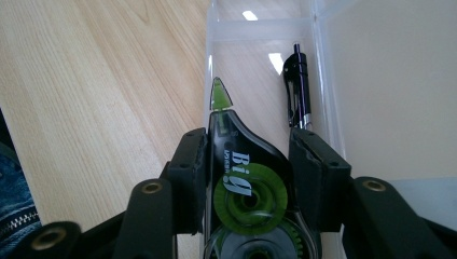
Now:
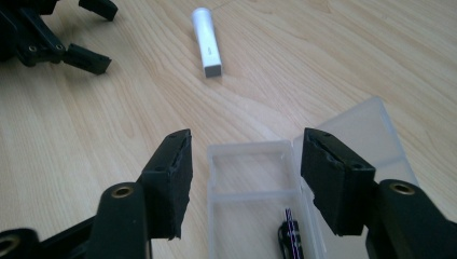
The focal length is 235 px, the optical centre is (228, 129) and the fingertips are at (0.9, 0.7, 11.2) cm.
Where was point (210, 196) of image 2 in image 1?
[209, 33]
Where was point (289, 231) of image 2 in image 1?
[296, 63]
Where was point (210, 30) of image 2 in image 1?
out of view
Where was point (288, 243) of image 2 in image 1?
[293, 75]
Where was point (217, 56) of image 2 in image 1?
out of view
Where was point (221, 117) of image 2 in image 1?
out of view
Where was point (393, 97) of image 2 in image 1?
out of view
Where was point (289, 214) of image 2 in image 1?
[297, 49]
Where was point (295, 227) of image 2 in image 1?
[303, 59]
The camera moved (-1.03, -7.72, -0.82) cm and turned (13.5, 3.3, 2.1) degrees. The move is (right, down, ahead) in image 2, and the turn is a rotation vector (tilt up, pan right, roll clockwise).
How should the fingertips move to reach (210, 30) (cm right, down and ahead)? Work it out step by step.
In image 1: out of view, so can't triangulate
Depth ~ 26.4 cm
Right of the camera = (x - centre x) * depth / focal length = (210 - 228) * 26.4 / 235 = -2.0 cm
Down from the camera = (y - centre y) * depth / focal length = (30 - 129) * 26.4 / 235 = -11.1 cm
Offset = (right, down, depth) - fingertips = (-2.0, -11.1, 26.4) - (0.9, 0.7, 11.2) = (-2.9, -11.8, 15.2) cm
Between the fingers? no
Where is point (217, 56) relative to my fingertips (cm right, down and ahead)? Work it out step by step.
In image 1: out of view, so can't triangulate
Depth ~ 24.6 cm
Right of the camera = (x - centre x) * depth / focal length = (217 - 228) * 24.6 / 235 = -1.2 cm
Down from the camera = (y - centre y) * depth / focal length = (56 - 129) * 24.6 / 235 = -7.6 cm
Offset = (right, down, depth) - fingertips = (-1.2, -7.6, 24.6) - (0.9, 0.7, 11.2) = (-2.1, -8.3, 13.4) cm
Between the fingers? no
